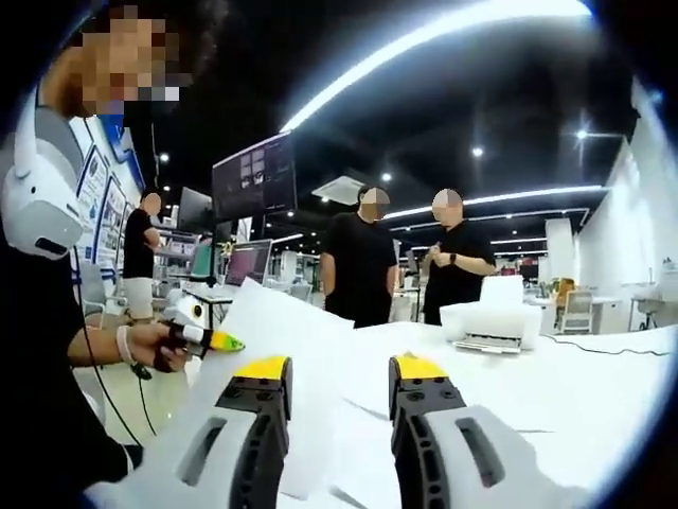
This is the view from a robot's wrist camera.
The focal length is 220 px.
Looking through the camera, pixel (266, 113) is about 7 ft away.
From the camera's viewpoint, the farther of pixel (311, 79) and pixel (321, 153) is pixel (321, 153).
The Euclidean distance from pixel (311, 79) to pixel (435, 94) measures 4 ft.
The range from the camera to pixel (435, 94) is 6 ft.
Comparing pixel (340, 441) with pixel (175, 182), the object at greater depth is pixel (175, 182).
